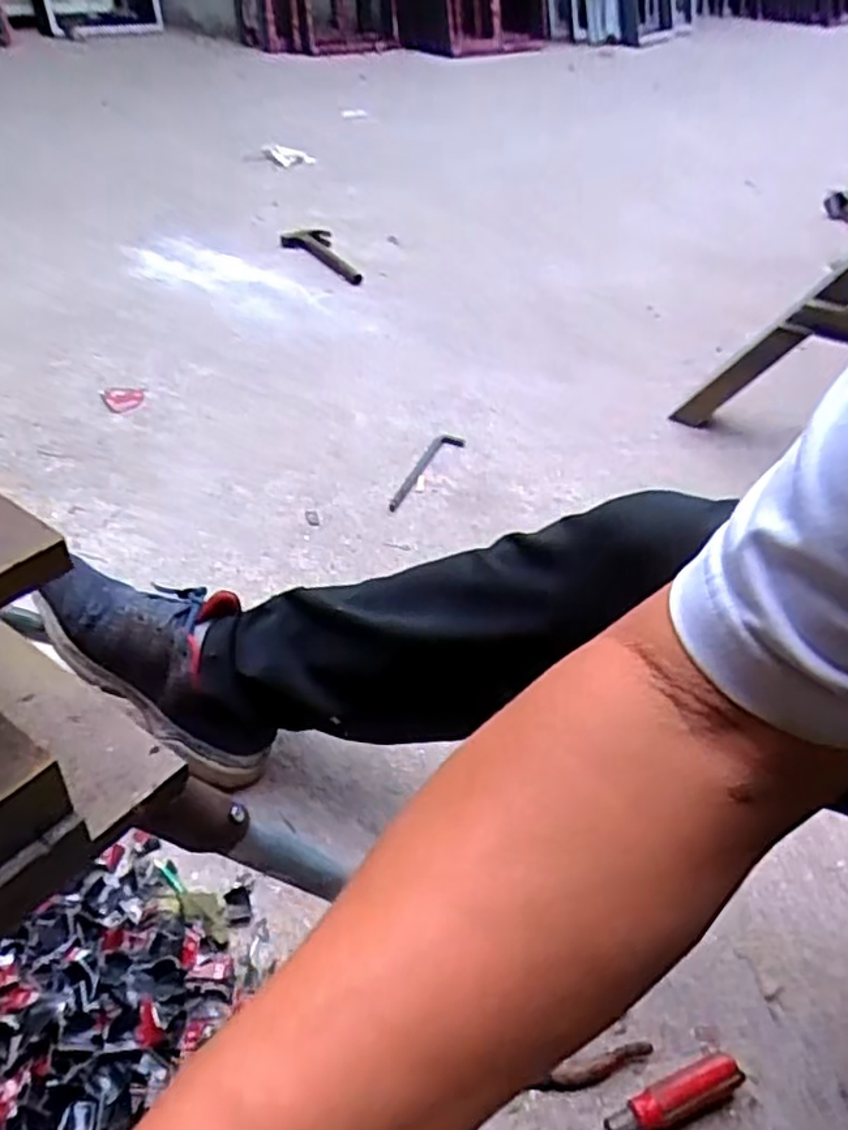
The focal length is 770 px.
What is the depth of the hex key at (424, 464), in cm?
115.2
